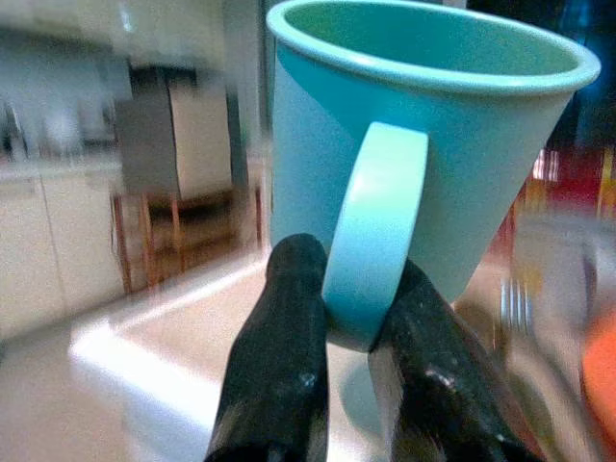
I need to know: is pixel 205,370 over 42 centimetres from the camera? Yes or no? no
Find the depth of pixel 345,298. 6.9 centimetres.
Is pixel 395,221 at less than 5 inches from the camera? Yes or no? yes
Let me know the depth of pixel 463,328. I'd estimate 6.5 centimetres.
